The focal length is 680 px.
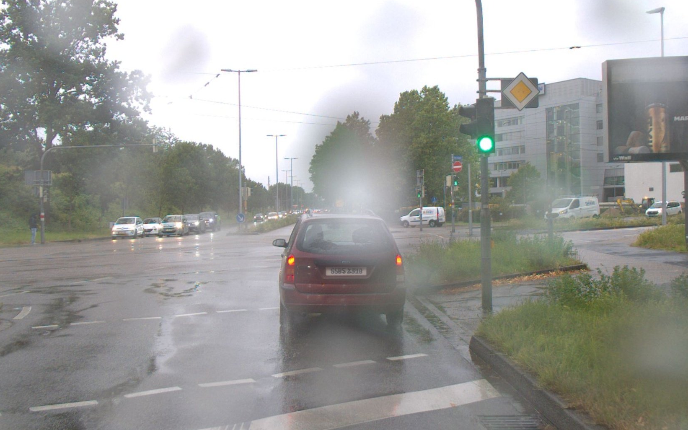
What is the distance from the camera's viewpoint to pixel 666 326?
677 cm

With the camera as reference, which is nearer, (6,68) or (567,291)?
(567,291)

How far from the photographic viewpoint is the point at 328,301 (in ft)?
26.4

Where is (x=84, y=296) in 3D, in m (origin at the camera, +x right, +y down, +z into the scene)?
(-4.78, 1.43, 12.47)

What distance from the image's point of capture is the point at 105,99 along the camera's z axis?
58335 millimetres

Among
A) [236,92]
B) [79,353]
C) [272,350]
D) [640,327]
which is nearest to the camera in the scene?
[640,327]

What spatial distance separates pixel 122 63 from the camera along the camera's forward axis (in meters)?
56.5

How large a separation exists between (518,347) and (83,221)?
6783 centimetres

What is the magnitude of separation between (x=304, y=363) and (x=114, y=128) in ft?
176

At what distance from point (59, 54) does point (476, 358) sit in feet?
179

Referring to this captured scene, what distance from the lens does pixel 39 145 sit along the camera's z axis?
56.4m

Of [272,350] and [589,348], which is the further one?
[272,350]

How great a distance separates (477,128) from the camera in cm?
1050

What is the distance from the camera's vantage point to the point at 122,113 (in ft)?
192

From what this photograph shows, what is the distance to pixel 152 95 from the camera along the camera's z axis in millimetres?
59020

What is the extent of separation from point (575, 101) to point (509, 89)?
3.25 ft

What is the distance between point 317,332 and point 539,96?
493cm

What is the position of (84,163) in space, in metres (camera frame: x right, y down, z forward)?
(-19.57, -3.67, 50.84)

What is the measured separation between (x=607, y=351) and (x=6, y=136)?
58.1m

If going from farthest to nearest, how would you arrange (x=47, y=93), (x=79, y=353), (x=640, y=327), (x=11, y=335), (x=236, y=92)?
(x=47, y=93)
(x=236, y=92)
(x=11, y=335)
(x=79, y=353)
(x=640, y=327)

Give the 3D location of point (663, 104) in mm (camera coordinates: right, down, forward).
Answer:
(9201, -3025, 19519)

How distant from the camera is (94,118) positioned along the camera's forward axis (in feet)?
180

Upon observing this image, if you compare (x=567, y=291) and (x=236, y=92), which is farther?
(x=236, y=92)
